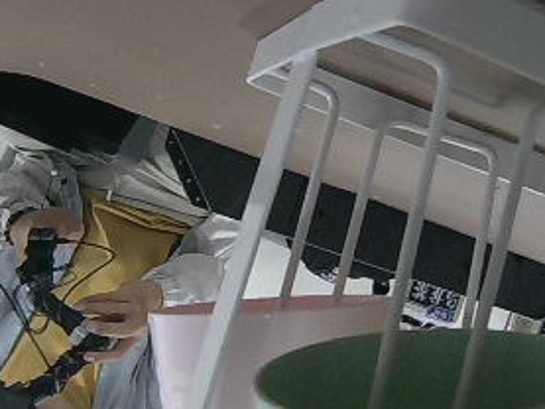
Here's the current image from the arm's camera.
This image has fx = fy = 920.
The camera's distance to the point at x=67, y=103 comes out to 63.8 cm.
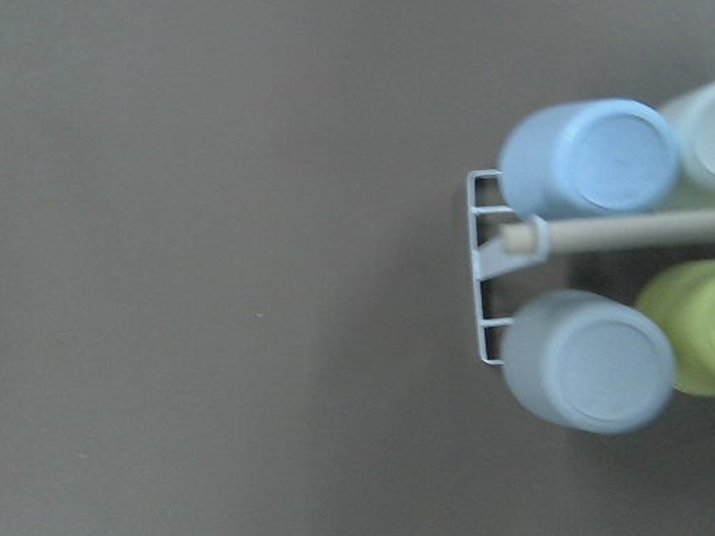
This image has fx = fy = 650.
The camera's distance to the point at x=485, y=420 comes out to 42.5 cm.
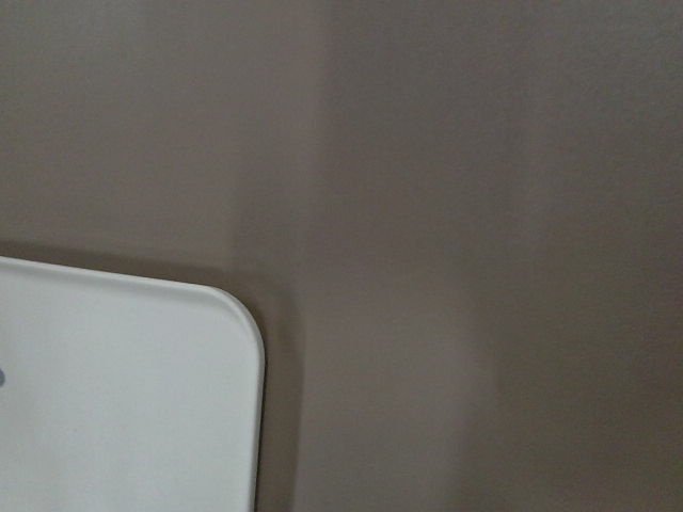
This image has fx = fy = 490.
The camera's distance to the point at x=260, y=309 comes out to 23.9 cm.
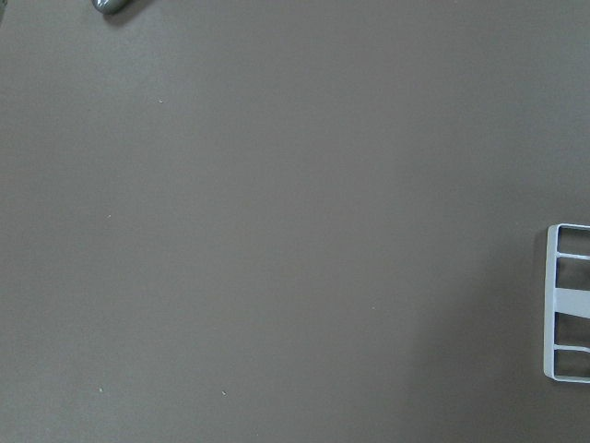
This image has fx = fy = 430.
The camera's distance to the point at x=21, y=293 comes out to 39.1 cm.
